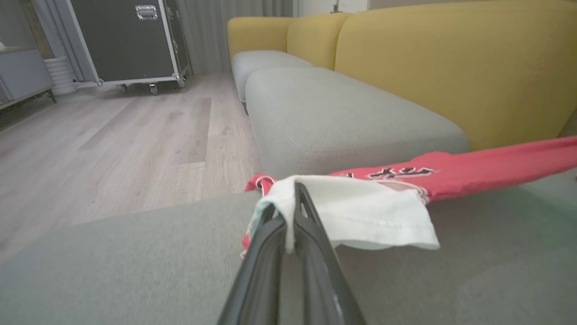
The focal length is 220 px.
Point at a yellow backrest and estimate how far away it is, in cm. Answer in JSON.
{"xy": [475, 59], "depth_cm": 62.5}
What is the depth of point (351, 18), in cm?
127.9
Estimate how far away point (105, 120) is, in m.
1.576
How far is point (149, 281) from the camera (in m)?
0.206
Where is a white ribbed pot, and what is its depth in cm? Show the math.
Location: (57, 64)
Edge pixels: (56, 58), (65, 94)
Size in the image = sqrt((65 - 56)^2 + (94 - 58)^2) = 37 px
Actual size ≈ 34.3 cm
Depth = focal length * actual size / size in the image = 220 * 34.3 / 37 = 203.9 cm
